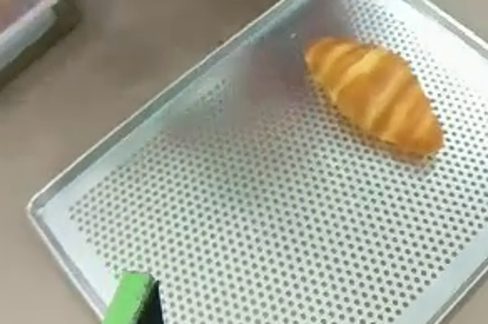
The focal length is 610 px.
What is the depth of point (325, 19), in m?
0.575
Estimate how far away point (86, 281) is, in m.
0.456
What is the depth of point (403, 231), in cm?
47.3
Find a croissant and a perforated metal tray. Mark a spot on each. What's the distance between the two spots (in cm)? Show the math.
Croissant: at (373, 87), depth ~ 48.3 cm
Perforated metal tray: at (306, 251), depth ~ 46.8 cm
Difference in the image plane ~ 14.0 cm
Depth difference = 48.3 - 46.8 = 1.5 cm
Straight-line distance = sqrt(difference in the image plane**2 + depth difference**2) = sqrt(14.0**2 + 1.5**2) = 14.1 cm
